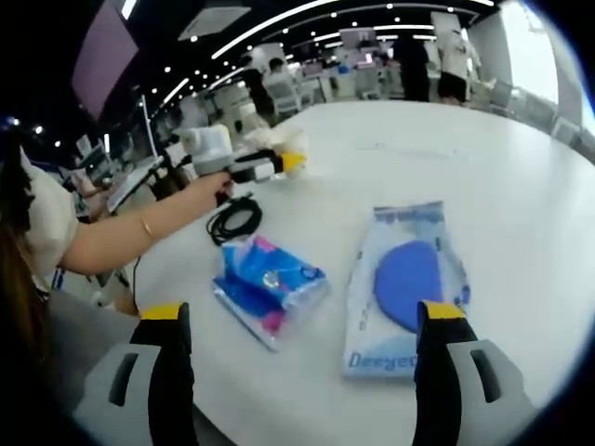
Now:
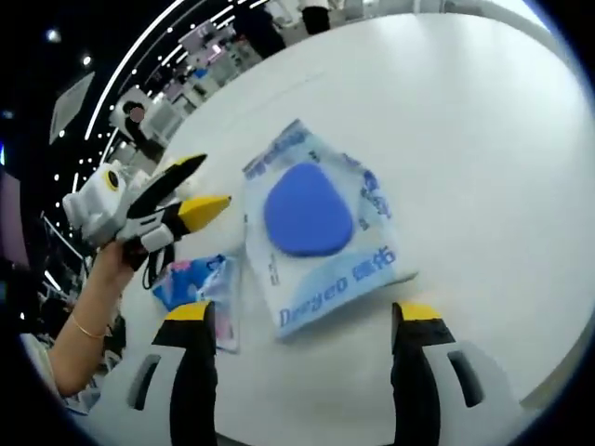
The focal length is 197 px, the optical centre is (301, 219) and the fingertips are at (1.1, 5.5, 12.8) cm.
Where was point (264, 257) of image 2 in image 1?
[361, 301]
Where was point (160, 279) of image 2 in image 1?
[237, 240]
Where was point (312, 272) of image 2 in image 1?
[396, 338]
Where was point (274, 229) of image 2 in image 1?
[381, 283]
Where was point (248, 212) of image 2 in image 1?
[364, 251]
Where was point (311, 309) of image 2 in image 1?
[384, 367]
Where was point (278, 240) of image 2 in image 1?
[380, 295]
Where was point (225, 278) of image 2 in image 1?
[311, 290]
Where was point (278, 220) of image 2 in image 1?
[388, 278]
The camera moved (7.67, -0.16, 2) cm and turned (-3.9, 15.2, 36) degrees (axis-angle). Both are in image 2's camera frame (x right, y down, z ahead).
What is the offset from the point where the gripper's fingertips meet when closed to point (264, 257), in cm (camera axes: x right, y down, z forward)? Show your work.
Match in image 1: (361, 301)
Lens distortion: too large to triangulate
Depth by eye ≈ 16.8 cm
Right of the camera = (x − centre x) × depth ÷ focal length = (264 − 301) × 16.8 ÷ 197 = -3.2 cm
Down from the camera = (y − centre y) × depth ÷ focal length = (257 − 219) × 16.8 ÷ 197 = 3.2 cm
Offset = (right, down, depth) − fingertips = (-3.2, 3.2, 16.8) − (1.1, 5.5, 12.8) = (-4.3, -2.3, 4.0) cm
Would closing now pinch that exact spot? no
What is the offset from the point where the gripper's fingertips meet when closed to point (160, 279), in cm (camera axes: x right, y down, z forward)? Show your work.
Match in image 1: (237, 240)
Lens distortion: too large to triangulate
Depth by eye ≈ 21.5 cm
Right of the camera ≈ -19.7 cm
Down from the camera ≈ 8.3 cm
Offset = (right, down, depth) − fingertips = (-19.7, 8.3, 21.5) − (1.1, 5.5, 12.8) = (-20.8, 2.8, 8.7) cm
Would closing now pinch that exact spot? no
